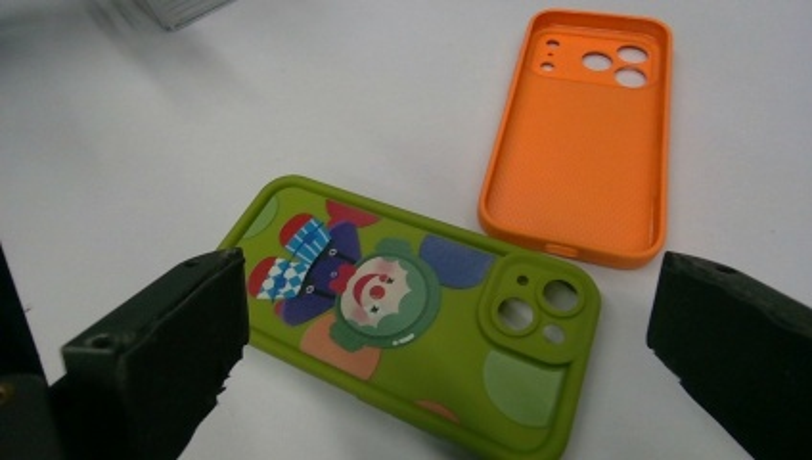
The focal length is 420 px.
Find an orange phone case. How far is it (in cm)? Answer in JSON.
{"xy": [579, 138], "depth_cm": 20.4}
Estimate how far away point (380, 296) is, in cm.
16.0
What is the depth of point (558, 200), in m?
0.19
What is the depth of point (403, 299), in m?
0.16
